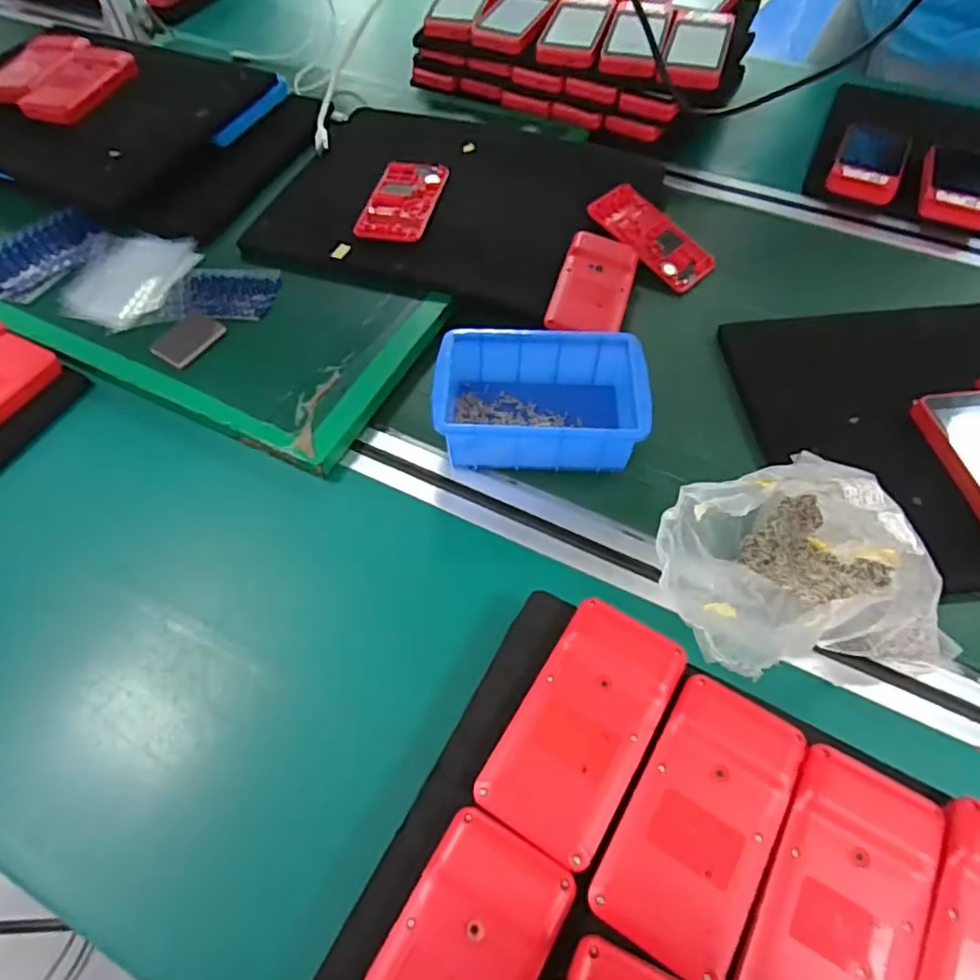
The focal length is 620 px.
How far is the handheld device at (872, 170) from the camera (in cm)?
61.9
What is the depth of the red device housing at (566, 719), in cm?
30.5
